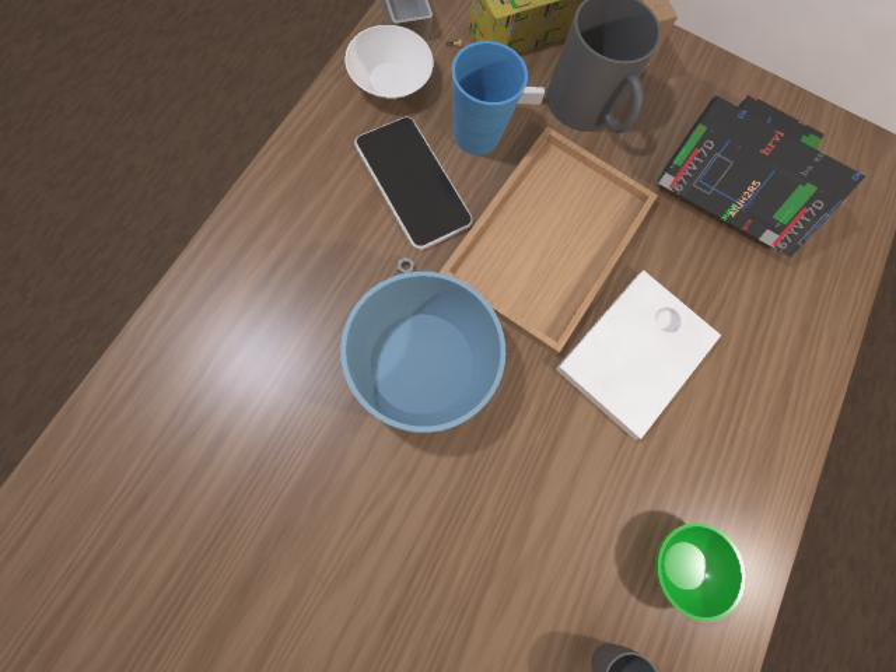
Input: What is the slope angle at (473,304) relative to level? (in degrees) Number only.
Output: 83
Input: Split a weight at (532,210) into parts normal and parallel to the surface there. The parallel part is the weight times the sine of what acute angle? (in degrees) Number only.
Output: 0
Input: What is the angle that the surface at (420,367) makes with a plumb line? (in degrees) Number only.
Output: 90
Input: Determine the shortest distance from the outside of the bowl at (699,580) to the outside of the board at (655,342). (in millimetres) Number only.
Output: 85
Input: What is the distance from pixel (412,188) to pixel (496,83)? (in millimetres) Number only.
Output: 144
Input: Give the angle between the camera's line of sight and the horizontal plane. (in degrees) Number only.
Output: 74
